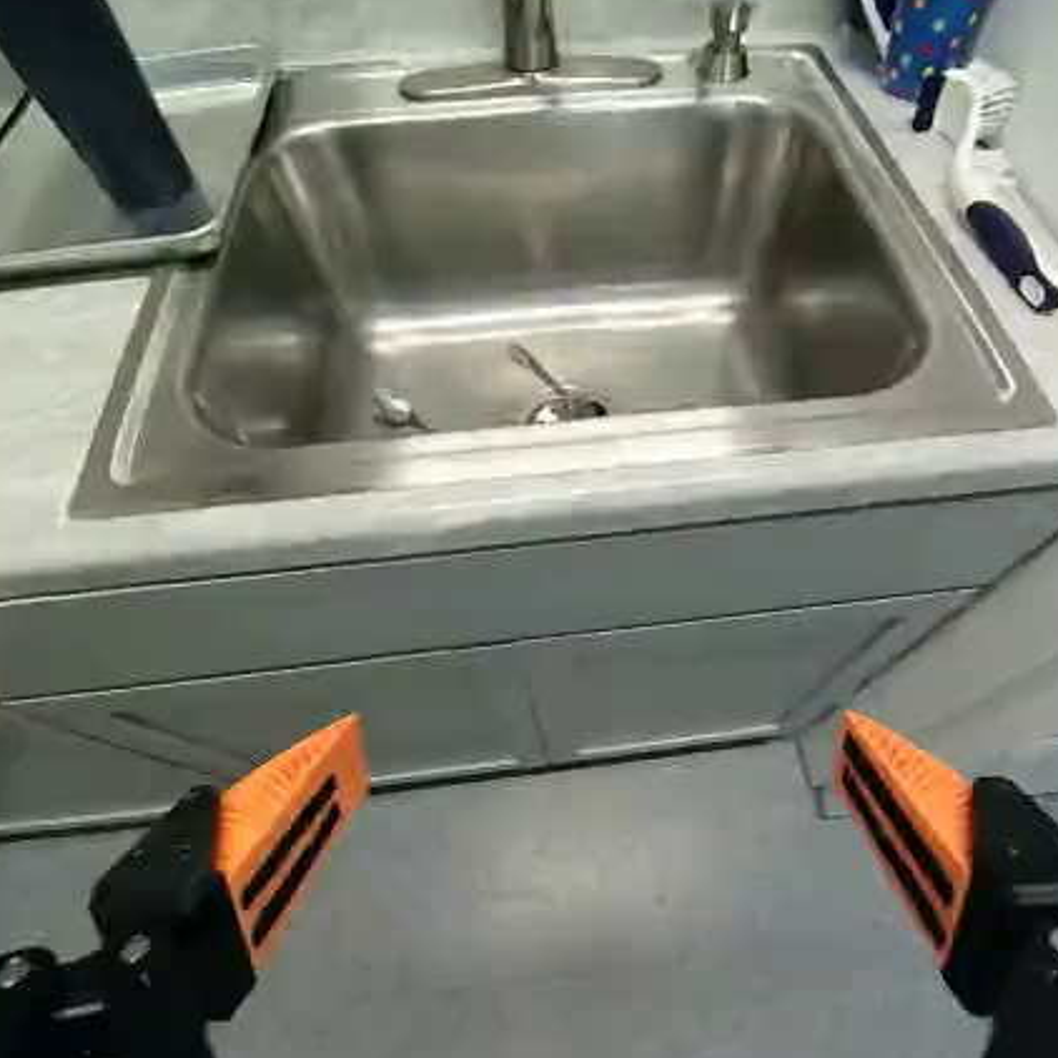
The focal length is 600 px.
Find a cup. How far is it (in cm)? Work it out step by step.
Position in the image: (83, 96)
Edges: (48, 114), (133, 56)
Size in pixels = √((133 - 48)² + (114 - 56)²) = 103 px
Actual size ≈ 7.7 cm
Distance = focal length · actual size / size in pixels = 600 · 7.7 / 103 = 44.9 cm
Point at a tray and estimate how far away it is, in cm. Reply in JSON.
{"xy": [41, 206], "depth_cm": 49.5}
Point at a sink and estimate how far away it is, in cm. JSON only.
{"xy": [723, 231], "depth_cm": 67.8}
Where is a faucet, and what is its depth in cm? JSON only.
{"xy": [527, 23], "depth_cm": 55.4}
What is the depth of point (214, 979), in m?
0.11
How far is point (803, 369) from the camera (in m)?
0.60
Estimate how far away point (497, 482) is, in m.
0.37
